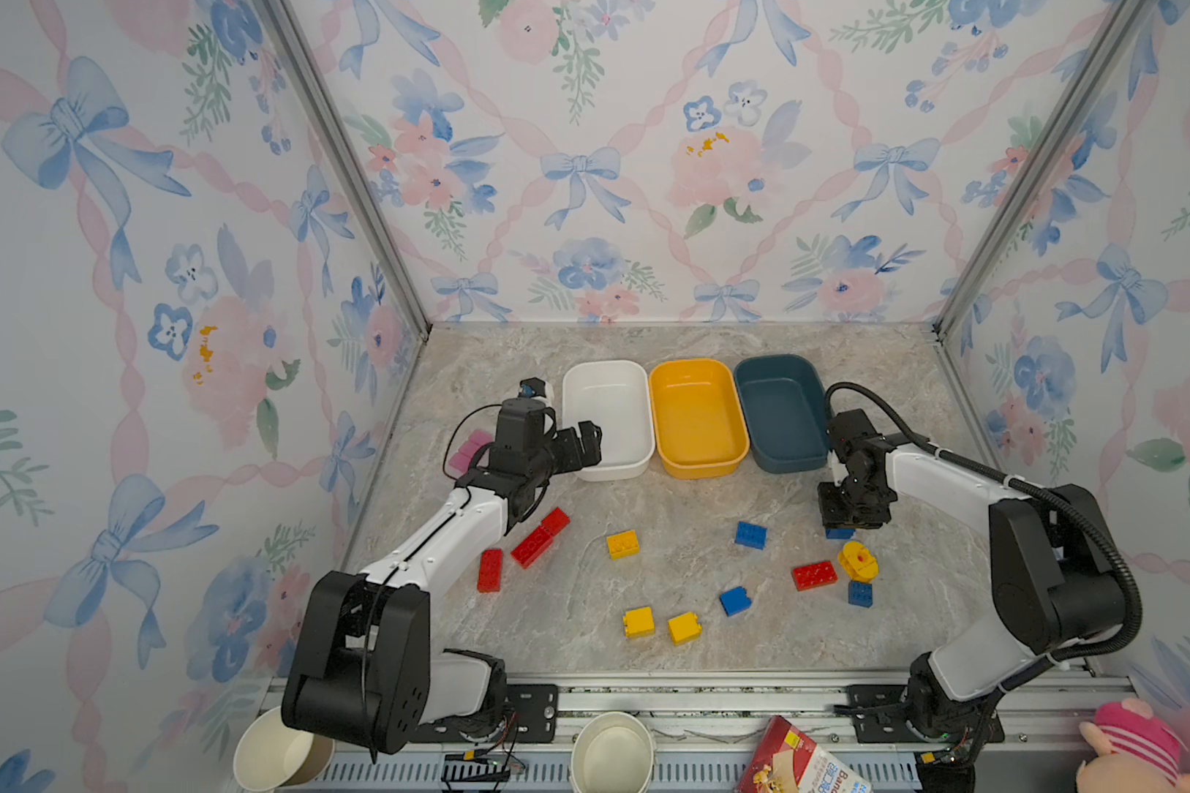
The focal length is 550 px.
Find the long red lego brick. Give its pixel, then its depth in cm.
(557, 520), 93.6 cm
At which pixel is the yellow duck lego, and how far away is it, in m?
(855, 558), 0.873 m
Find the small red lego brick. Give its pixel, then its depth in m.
(490, 579), 0.874 m
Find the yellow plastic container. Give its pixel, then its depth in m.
(702, 434), 1.038 m
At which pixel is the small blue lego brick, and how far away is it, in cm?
(861, 593), 84.6 cm
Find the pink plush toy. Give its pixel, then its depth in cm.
(1128, 747), 67.9 cm
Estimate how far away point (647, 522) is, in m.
0.937
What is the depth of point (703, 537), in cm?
92.0
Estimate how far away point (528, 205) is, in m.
1.040
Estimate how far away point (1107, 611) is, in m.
0.468
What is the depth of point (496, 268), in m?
1.151
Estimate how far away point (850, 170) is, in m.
0.987
